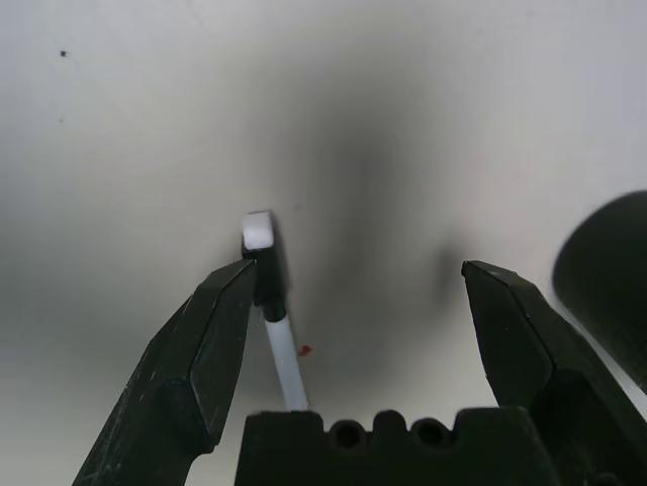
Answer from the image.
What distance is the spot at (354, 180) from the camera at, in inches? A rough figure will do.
5
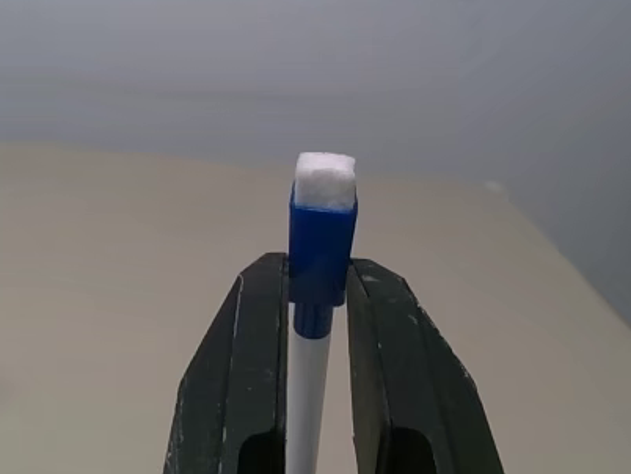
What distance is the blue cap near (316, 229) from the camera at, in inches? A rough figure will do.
5
